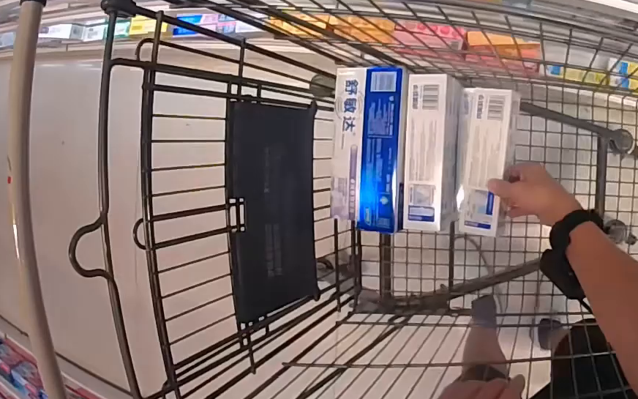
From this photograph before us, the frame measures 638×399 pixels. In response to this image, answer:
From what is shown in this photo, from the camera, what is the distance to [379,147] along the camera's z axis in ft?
2.017

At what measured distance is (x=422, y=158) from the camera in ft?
1.991

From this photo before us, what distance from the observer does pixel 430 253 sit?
2.412 feet

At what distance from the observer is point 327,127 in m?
0.660

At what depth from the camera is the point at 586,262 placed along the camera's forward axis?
372 mm

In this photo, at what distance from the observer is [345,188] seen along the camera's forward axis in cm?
66.3

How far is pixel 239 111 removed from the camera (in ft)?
1.697

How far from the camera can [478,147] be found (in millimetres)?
564

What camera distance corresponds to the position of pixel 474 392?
15.10 inches
